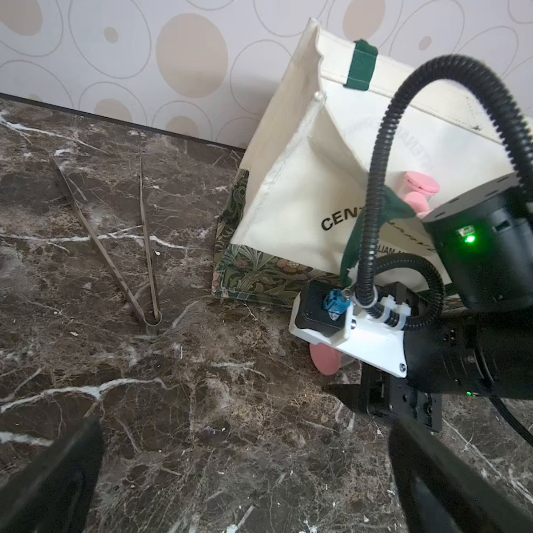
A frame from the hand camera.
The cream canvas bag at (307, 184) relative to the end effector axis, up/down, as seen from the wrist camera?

up: 0.034 m

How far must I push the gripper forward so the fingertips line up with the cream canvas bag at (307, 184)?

0.179 m

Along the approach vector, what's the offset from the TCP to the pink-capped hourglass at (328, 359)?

0.183 m

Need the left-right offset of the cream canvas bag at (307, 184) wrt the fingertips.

right: 0.050 m

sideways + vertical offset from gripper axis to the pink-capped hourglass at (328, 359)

right: 0.091 m / down: 0.143 m

